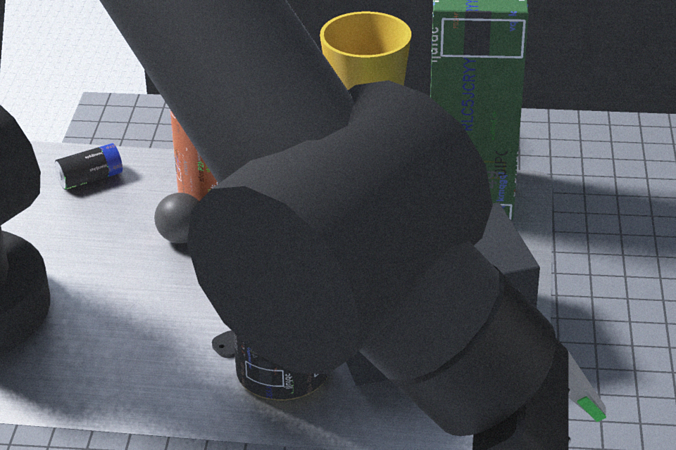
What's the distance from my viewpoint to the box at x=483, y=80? 110.5 cm
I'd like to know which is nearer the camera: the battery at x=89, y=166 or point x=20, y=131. point x=20, y=131
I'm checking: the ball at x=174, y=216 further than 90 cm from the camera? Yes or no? yes
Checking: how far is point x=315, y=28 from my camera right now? 159.8 cm
